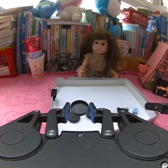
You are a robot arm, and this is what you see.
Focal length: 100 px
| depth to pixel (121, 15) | 51 centimetres |
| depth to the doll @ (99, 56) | 40 centimetres |
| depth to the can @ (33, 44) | 30 centimetres |
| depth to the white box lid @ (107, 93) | 35 centimetres |
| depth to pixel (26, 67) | 40 centimetres |
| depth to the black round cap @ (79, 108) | 16 centimetres |
